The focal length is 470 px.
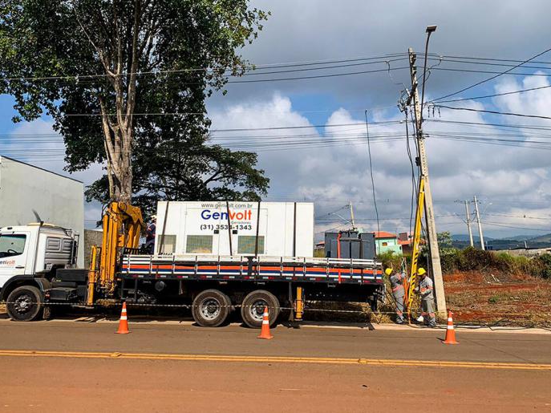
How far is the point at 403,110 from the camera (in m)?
16.3

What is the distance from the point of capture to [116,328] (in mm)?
11717

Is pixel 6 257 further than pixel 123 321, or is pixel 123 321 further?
pixel 6 257

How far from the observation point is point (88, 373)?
699 cm

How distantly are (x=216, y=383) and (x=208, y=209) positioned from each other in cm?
793

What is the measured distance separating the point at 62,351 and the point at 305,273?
588 cm

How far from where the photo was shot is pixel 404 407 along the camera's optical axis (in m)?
5.58

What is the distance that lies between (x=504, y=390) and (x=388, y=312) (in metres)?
8.39

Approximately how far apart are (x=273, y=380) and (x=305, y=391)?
0.69 m

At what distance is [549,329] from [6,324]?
576 inches

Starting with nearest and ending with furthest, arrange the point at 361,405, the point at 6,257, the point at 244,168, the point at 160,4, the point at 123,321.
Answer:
1. the point at 361,405
2. the point at 123,321
3. the point at 6,257
4. the point at 160,4
5. the point at 244,168

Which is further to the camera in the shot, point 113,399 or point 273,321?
point 273,321

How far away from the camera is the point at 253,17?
65.2 feet

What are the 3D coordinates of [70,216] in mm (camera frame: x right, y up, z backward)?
(-14095, -665, -32535)

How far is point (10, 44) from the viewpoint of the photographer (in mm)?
18367

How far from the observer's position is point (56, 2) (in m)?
18.4

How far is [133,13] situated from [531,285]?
2541 centimetres

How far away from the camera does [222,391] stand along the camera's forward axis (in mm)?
6117

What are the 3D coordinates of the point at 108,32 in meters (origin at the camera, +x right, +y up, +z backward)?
(-7.11, 7.42, -20.11)

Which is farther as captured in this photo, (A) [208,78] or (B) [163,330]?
(A) [208,78]

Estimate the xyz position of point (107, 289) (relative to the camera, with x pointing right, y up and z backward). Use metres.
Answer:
(-4.52, -2.24, -12.67)

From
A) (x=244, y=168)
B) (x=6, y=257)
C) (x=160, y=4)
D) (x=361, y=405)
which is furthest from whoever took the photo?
(x=244, y=168)

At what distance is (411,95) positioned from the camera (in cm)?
1578
